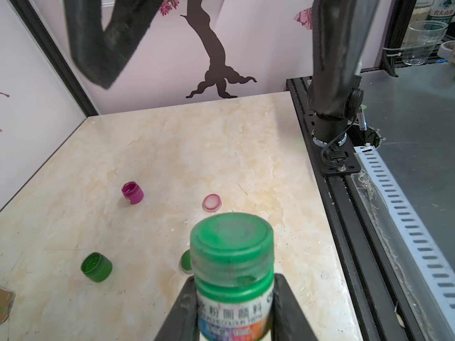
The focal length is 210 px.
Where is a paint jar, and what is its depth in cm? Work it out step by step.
Pixel: (232, 238)
Opposite edges: (194, 280), (273, 280)
Apparent size = 273 − 194 = 79 px
Real size ≈ 2.9 cm
Distance = focal length × real size ÷ apparent size = 210 × 2.9 ÷ 79 = 7.7 cm
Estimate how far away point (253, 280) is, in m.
0.074
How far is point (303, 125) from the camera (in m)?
0.538
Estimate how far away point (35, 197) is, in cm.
50.6
